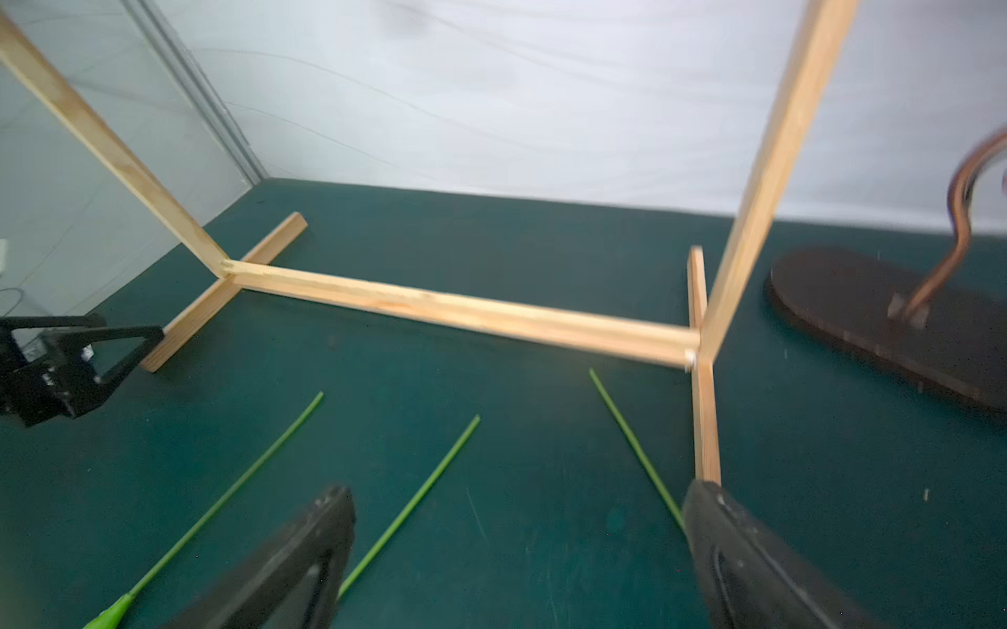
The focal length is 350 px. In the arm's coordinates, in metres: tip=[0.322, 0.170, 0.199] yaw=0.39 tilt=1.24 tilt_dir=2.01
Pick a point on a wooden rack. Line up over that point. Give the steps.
Wooden rack: at (676, 346)
Going straight down, the gripper lands at: (554, 606)
Error right in the picture ≈ 0.125 m
Error up in the picture ≈ 0.172 m
Picture right, in the arm's axes = (cos(yaw), sin(yaw)) = (cos(0.39), sin(0.39)) = (0.925, 0.380)
Picture up, in the arm's axes = (-sin(yaw), cos(yaw)) = (-0.380, 0.925)
Move = error right × picture right + error up × picture up = 0.125 × (0.925, 0.380) + 0.172 × (-0.380, 0.925) = (0.050, 0.207) m
Target = tip + move = (0.322, 0.170) + (0.050, 0.207) = (0.372, 0.377) m
Length of the move = √(0.050² + 0.207²) = 0.213 m
Lined up before the move (within 0.02 m)? 0.213 ≥ 0.02, so no
